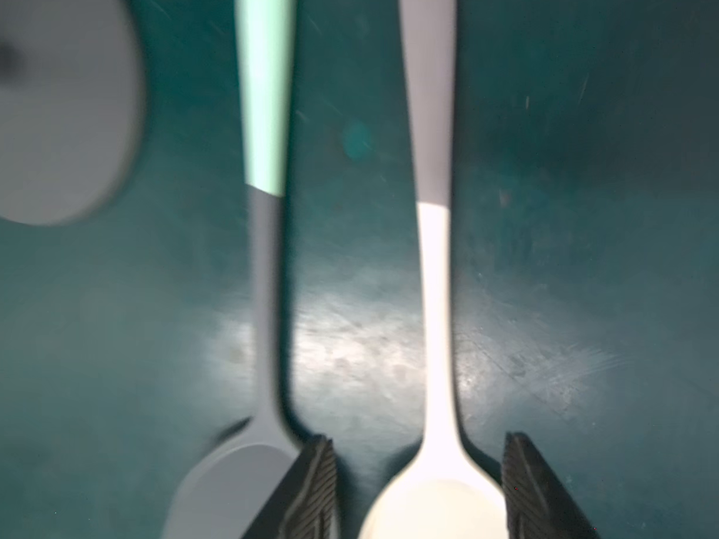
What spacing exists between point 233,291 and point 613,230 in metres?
0.169

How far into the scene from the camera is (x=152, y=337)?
223 mm

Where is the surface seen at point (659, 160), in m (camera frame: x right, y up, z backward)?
(0.111, 0.037, -0.130)

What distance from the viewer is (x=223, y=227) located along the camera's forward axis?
0.631 feet

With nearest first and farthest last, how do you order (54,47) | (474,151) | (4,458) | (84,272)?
(474,151), (54,47), (84,272), (4,458)

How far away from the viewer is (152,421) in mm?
239

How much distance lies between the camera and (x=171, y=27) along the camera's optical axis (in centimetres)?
17.3

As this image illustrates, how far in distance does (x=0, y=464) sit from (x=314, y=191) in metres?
0.268

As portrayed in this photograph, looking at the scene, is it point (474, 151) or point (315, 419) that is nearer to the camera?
point (474, 151)

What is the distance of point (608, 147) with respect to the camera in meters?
0.134

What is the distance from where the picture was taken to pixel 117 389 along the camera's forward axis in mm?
240

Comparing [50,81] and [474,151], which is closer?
[474,151]

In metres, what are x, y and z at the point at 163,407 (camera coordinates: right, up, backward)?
(-0.102, -0.067, -0.234)

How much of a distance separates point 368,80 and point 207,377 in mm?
159

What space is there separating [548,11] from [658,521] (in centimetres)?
20.6

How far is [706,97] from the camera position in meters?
0.120

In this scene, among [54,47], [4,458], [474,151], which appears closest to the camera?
[474,151]

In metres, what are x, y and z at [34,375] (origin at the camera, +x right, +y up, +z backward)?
(-0.180, -0.054, -0.255)

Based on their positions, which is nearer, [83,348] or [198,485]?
[198,485]

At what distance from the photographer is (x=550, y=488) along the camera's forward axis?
76 millimetres

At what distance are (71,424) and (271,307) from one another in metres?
0.155

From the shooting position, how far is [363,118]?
15.9 cm

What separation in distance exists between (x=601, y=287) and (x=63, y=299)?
0.264 metres
